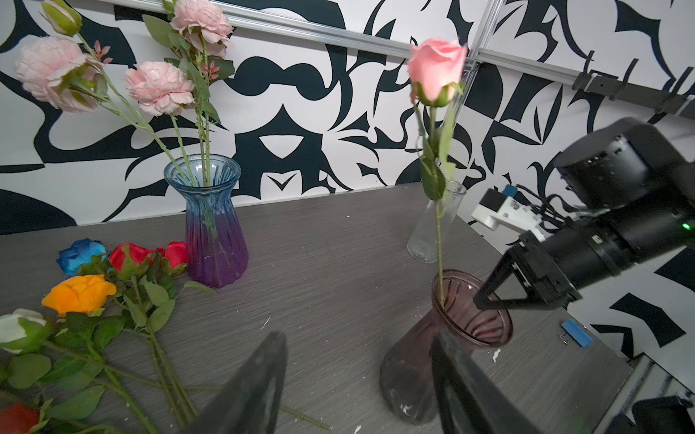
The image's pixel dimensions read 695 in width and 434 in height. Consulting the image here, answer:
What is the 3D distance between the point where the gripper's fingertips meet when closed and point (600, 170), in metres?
0.275

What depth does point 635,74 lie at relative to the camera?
0.509 m

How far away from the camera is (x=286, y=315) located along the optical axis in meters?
0.456

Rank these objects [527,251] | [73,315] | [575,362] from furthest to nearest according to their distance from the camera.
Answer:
[575,362]
[73,315]
[527,251]

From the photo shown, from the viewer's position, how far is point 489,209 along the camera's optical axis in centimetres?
32.7

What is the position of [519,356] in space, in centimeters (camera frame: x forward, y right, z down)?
(49.1, 33.4, 28.0)

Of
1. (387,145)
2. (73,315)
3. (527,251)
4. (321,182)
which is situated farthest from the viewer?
(387,145)

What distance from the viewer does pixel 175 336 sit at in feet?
1.287

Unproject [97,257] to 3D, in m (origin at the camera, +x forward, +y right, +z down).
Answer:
(0.422, -0.448, 0.080)

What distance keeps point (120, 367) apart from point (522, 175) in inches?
38.32

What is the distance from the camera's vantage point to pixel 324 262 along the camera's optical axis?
1.884 ft

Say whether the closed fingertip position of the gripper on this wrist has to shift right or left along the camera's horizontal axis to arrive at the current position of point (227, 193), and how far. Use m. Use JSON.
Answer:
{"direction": "left", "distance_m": 0.203}

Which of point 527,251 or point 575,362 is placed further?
point 575,362

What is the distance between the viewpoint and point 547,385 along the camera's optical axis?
1.495ft

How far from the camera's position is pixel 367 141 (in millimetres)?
802

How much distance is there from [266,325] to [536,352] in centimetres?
54.8

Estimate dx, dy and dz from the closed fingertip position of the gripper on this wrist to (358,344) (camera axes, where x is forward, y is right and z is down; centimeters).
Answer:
(34.8, 0.8, 18.1)

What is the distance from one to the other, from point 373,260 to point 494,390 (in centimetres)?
55.3

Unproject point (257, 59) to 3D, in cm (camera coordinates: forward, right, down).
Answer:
(52.8, -21.1, -30.4)

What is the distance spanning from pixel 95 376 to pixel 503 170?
99.9 cm

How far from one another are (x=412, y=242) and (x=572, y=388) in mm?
399

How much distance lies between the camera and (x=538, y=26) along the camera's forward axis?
0.650 metres

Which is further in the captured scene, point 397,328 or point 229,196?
point 397,328

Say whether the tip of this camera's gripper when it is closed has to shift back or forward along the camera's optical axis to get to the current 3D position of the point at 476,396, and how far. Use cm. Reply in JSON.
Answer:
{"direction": "back", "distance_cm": 3.2}

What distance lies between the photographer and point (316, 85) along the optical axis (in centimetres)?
62.0

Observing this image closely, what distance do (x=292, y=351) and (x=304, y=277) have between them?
0.149 meters

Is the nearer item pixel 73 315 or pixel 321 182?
pixel 73 315
